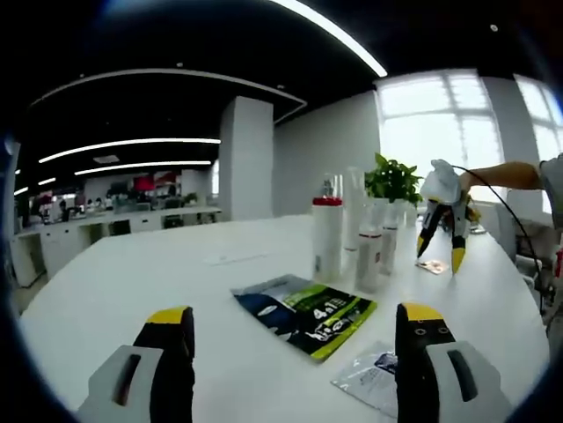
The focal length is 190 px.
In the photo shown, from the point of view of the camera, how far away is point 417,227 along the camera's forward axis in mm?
716

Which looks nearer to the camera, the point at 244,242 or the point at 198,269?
the point at 198,269

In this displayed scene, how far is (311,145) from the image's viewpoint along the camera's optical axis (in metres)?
3.17

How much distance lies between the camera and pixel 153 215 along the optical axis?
175.1 cm

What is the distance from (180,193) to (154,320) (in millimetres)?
5003

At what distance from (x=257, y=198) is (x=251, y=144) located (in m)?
0.89

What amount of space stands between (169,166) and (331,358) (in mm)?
5320

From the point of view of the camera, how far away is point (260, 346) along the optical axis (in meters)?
0.14

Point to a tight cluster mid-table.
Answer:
[132, 291]

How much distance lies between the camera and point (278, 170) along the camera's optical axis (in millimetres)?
3954

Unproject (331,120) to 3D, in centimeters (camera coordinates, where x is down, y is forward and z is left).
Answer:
(-172.9, 277.0, -69.6)

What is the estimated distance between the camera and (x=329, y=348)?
0.14 metres

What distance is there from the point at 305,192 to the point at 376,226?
3.23 meters

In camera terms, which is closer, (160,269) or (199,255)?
(160,269)

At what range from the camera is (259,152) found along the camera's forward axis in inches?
111.59

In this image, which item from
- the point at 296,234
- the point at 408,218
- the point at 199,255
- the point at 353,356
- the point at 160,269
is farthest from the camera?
the point at 408,218

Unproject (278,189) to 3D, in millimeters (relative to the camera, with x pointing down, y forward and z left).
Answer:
(-705, 3991, 252)

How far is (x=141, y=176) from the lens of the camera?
3.44 meters
